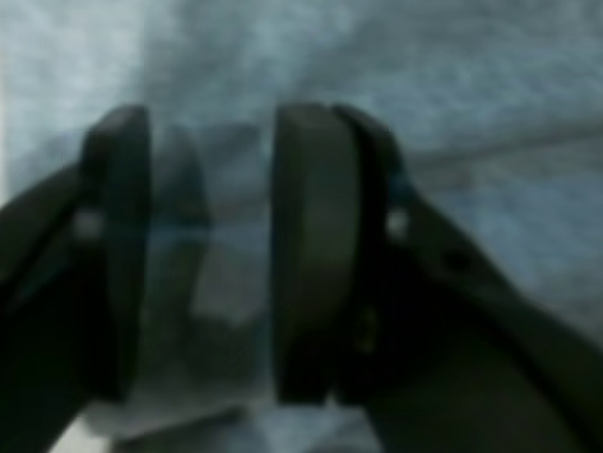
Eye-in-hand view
Q: Is it the point at (x=247, y=45) or the point at (x=529, y=208) that's farther from the camera?
A) the point at (x=247, y=45)
B) the point at (x=529, y=208)
A: B
Q: Of the point at (x=467, y=268) and the point at (x=151, y=38), which sits deeper in the scene?
A) the point at (x=151, y=38)
B) the point at (x=467, y=268)
A: A
Q: Estimate how far from the lens the point at (x=221, y=17) is.
A) 121 millimetres
B) 513 millimetres
C) 249 millimetres
A: A
Q: Calculate the distance from the point at (x=171, y=410) to the point at (x=529, y=208).
A) 212 millimetres
B) 132 millimetres
C) 82 millimetres
A: C
Q: Does the point at (x=117, y=46) sit beyond the 300 millimetres mark from the camera?
A) Yes
B) No
A: B
